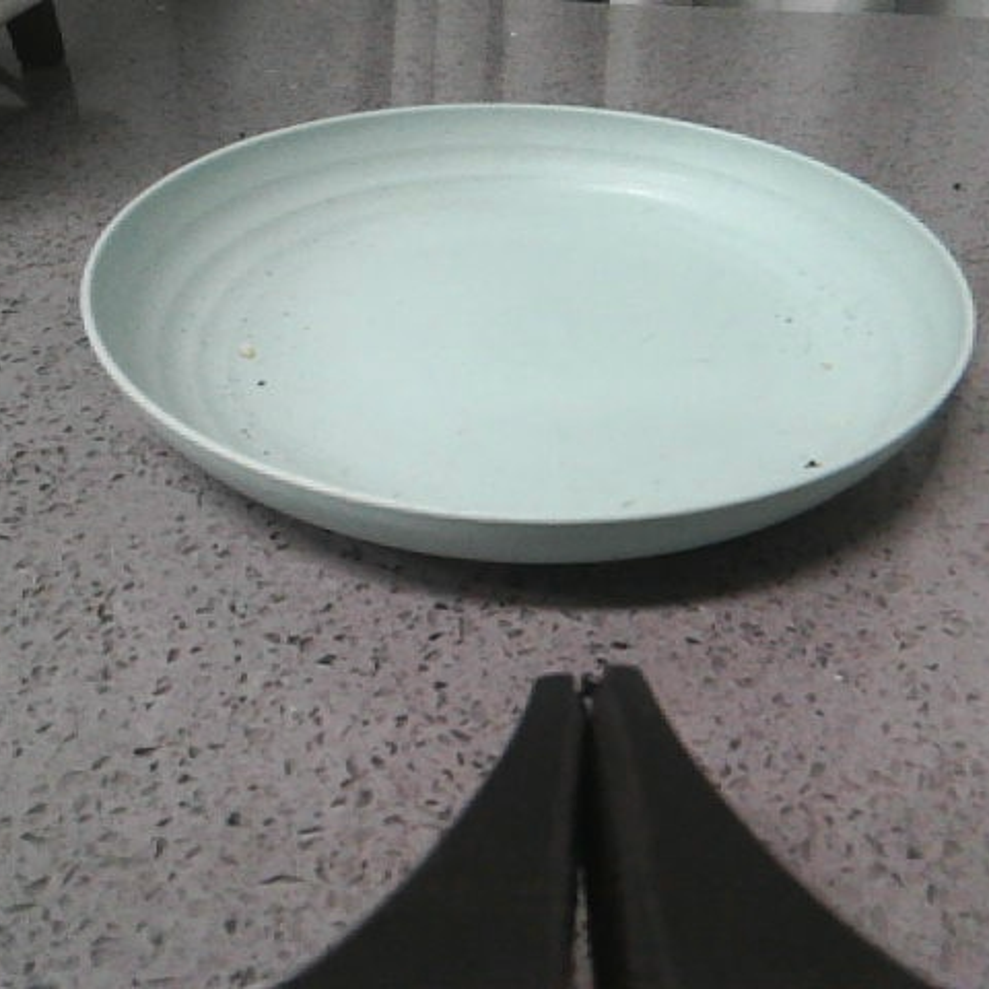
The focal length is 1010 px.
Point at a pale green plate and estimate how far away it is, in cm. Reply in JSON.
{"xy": [549, 334], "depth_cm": 25.8}
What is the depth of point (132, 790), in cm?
15.2
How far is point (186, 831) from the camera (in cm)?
14.7
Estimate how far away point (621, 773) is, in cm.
8.9
